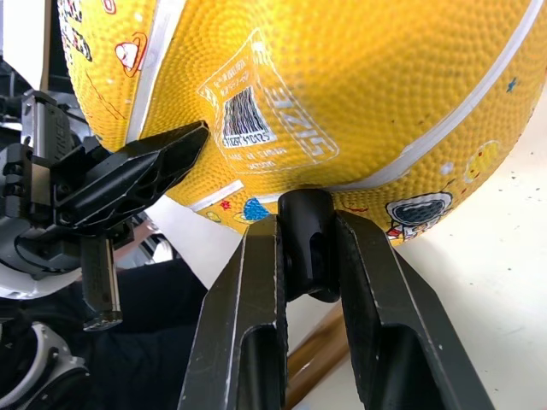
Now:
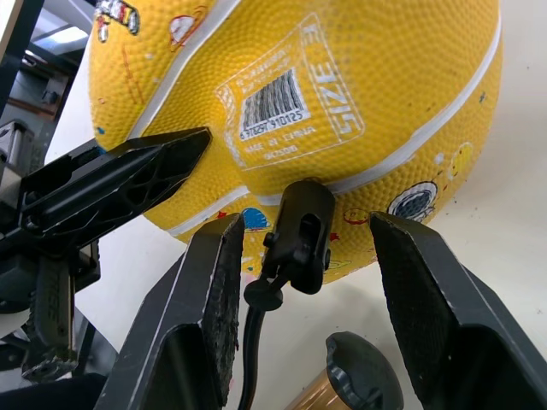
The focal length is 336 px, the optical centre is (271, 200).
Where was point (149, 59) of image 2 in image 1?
[111, 83]
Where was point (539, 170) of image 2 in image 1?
out of view
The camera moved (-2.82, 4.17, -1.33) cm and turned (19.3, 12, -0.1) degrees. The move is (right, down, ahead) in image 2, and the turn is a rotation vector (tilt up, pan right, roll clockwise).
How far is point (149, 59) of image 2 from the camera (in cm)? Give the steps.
Match in image 1: (111, 83)
Lens distortion: small
Corrected for the turn = (111, 83) rotated by (-19.3, -12, 0.1) degrees = (27, 193)
Shift in y = 193 - 59 = 134 px
Pixels from centre = 193 - 200 = -7 px
Depth = (focal length * move down - pixels from centre * move ahead) / shift = (336 * 4.17 - (-7) * (-1.33)) / 134 = (1401.12 - 9.31) / 134 = 1391.81 / 134 = 10.4 cm
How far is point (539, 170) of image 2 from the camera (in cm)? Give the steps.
Match in image 1: out of view, so can't triangulate
Depth ~ 16.2 cm
